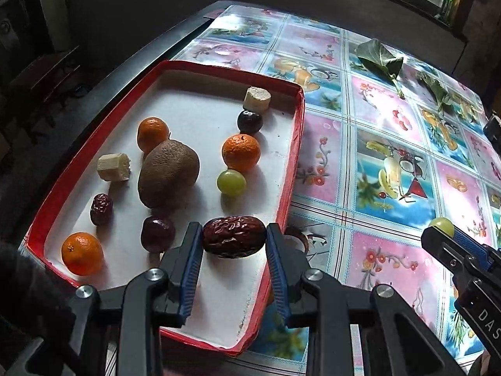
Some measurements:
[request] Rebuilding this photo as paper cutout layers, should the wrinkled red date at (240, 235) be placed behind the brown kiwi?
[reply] No
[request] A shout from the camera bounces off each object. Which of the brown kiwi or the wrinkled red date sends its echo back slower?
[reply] The brown kiwi
